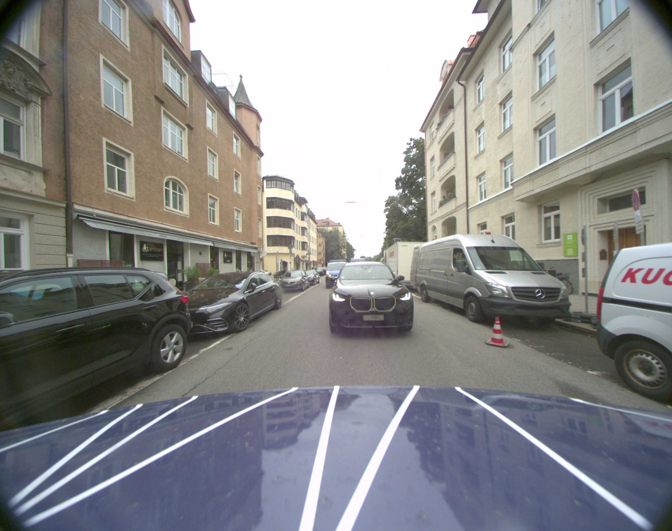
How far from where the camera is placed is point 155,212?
39.2 ft

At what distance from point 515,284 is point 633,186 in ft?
23.3

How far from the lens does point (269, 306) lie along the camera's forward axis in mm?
7962

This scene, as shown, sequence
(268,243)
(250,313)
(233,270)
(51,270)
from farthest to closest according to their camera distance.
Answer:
(268,243) → (233,270) → (51,270) → (250,313)

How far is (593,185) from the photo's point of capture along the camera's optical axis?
30.3ft

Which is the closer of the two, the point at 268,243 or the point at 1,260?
the point at 1,260

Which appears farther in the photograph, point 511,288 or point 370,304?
point 511,288

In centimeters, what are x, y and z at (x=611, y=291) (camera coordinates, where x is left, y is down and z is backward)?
(-352, 29, -303)

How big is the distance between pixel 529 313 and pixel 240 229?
21312mm

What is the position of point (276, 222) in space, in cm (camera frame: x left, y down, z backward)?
(1190, -890, -4632)

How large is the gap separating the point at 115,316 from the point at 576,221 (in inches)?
588

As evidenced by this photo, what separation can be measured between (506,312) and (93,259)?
1370 centimetres

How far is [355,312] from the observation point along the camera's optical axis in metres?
5.05

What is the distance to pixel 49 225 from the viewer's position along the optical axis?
7.67 m

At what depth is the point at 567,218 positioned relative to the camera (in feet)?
34.2

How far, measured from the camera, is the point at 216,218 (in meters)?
17.7

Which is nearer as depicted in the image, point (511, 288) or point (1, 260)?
point (511, 288)

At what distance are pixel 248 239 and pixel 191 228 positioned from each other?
27.0 ft

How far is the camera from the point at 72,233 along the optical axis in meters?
8.35

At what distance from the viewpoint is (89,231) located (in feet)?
29.1

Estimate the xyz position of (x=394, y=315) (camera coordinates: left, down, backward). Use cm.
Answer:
(-118, 98, -487)

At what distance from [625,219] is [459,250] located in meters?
6.58

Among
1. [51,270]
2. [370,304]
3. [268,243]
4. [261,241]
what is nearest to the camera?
[370,304]
